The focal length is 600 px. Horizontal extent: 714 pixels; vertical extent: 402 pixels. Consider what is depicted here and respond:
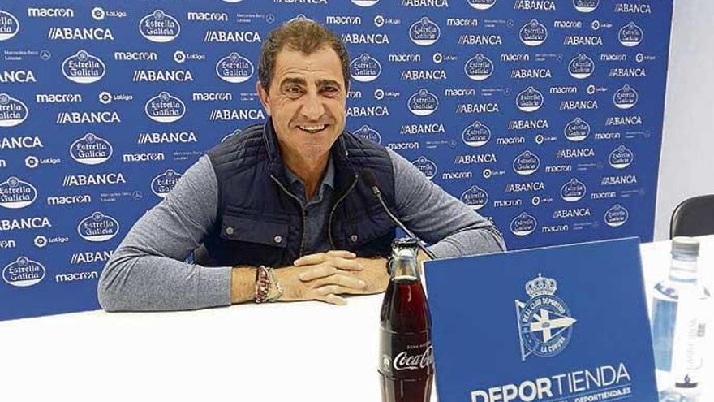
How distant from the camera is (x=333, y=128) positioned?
1.50m

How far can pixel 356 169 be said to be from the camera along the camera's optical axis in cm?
155

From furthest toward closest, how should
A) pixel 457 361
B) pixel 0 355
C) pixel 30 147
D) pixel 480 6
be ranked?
pixel 480 6
pixel 30 147
pixel 0 355
pixel 457 361

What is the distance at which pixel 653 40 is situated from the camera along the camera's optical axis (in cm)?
323

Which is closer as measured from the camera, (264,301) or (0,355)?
(0,355)

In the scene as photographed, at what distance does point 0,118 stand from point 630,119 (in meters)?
3.02

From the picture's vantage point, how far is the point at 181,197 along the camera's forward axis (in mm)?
1388

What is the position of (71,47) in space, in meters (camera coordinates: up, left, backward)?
(0.58, 1.08, -2.28)

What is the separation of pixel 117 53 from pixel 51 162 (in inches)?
19.6

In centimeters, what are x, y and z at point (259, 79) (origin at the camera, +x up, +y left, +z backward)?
(32, 26, -161)

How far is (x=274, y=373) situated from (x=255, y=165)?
27.0 inches

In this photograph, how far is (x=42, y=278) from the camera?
2.41m

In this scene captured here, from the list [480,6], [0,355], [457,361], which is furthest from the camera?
[480,6]

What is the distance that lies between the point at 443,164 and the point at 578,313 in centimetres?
231

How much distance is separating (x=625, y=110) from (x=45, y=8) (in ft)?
9.26

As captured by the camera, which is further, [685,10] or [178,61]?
[685,10]

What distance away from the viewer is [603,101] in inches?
126

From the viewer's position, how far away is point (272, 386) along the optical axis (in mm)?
864

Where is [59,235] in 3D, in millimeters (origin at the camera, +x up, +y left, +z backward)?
(-136, 1187, -2396)

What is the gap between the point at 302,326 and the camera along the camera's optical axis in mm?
1089

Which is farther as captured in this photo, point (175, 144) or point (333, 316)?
point (175, 144)

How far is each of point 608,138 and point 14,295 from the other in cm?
295

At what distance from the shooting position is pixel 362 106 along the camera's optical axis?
274 centimetres
